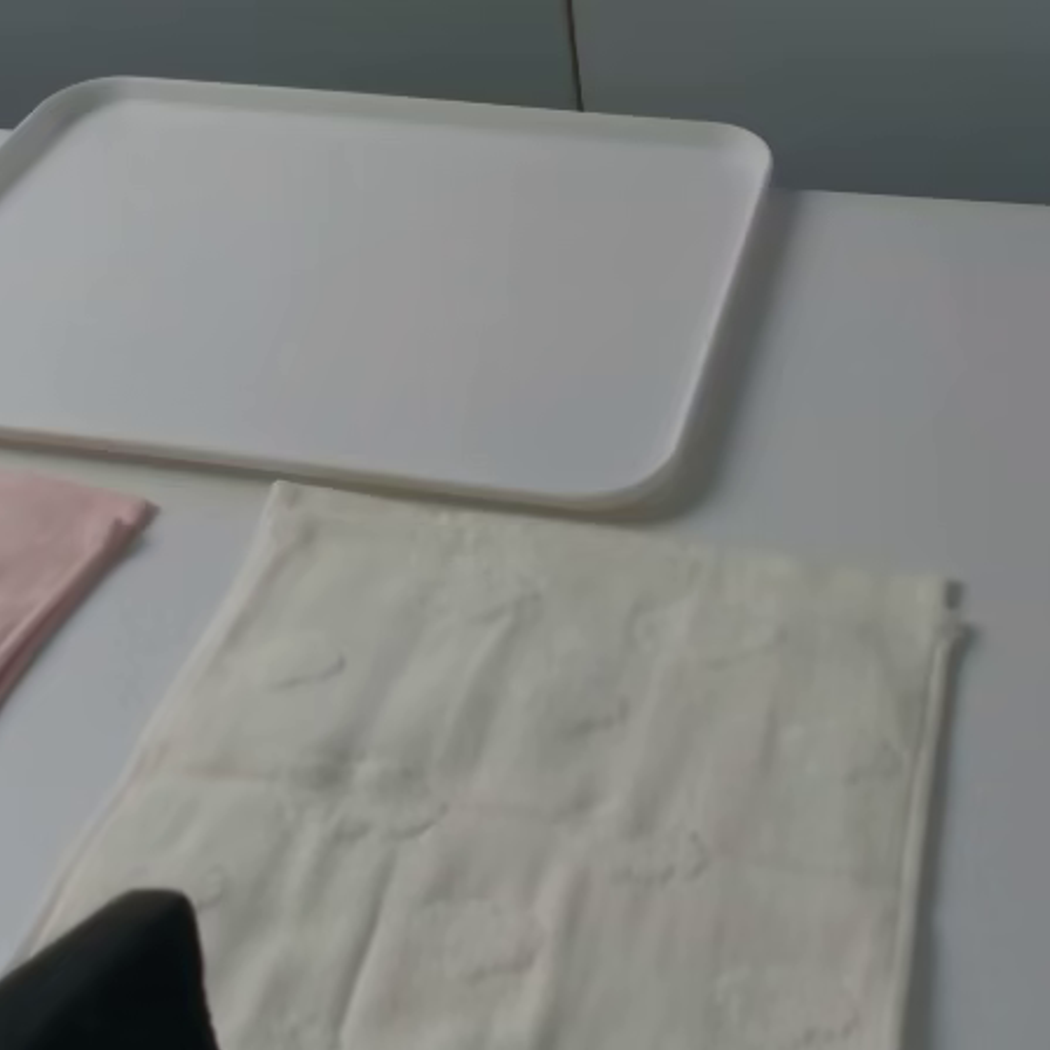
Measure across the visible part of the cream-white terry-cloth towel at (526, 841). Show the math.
True span ≈ 25.6 cm
Endpoints: (122, 784), (918, 897)
Apparent span = √((918 - 122)² + (897 - 784)²) = 804 px
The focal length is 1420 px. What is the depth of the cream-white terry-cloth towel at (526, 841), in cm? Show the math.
Distance = focal length · true span / apparent span = 1420 · 25.6 / 804 = 45.2 cm
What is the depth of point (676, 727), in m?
0.470
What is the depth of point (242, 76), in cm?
83.6
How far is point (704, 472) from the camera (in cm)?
55.4
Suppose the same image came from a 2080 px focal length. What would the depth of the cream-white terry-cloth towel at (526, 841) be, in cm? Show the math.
Distance = focal length · true span / apparent span = 2080 · 25.6 / 804 = 66.2 cm
